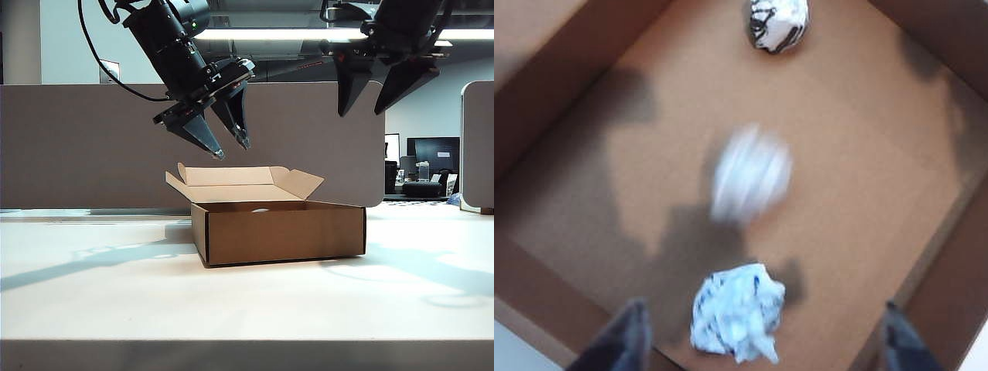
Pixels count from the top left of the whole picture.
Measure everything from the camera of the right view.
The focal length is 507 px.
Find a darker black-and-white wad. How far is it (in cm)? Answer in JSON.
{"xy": [779, 18], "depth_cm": 23.2}
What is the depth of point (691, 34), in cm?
24.6
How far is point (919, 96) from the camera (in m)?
0.27
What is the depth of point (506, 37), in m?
0.17
